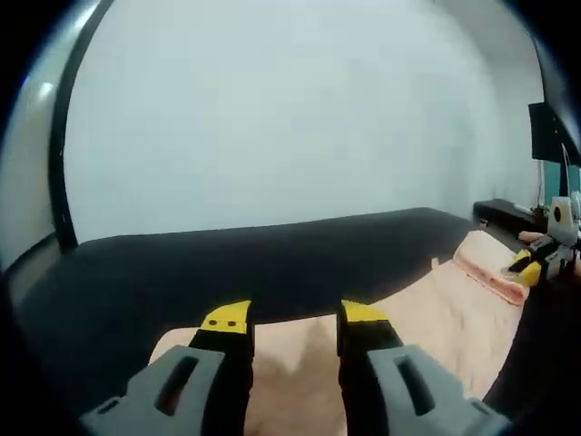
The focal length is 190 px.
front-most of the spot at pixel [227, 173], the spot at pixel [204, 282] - the spot at pixel [204, 282]
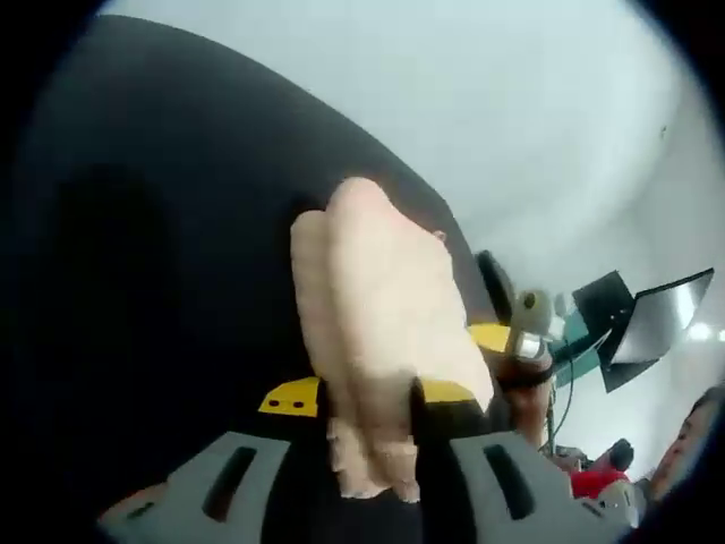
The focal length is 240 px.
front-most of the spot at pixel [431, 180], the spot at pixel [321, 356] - the spot at pixel [321, 356]
